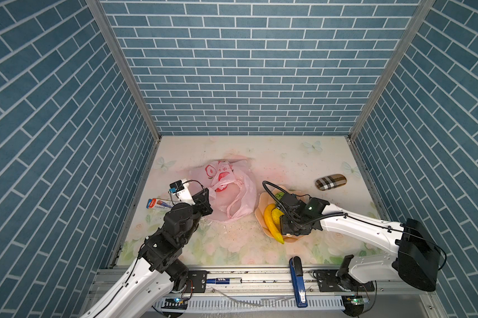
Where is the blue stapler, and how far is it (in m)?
(295, 262), 0.764 m
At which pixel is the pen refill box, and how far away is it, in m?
(151, 203), 0.941 m
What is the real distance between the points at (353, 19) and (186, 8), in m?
0.638
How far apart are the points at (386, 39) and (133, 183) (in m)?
1.317
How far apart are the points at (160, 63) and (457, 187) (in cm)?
120.9
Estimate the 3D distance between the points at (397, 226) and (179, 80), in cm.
99.4
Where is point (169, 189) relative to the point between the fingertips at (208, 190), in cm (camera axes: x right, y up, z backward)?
-9.2, 2.4, 12.7
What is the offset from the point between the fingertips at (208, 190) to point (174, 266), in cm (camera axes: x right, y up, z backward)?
-9.4, -23.3, 7.9
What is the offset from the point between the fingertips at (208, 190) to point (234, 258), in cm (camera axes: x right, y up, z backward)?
8.9, -28.0, -6.8
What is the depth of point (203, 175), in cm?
91.8
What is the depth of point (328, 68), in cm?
94.9
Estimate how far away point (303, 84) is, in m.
1.010
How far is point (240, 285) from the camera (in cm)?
74.9
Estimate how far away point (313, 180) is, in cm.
104.9
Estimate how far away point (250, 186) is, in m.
0.872
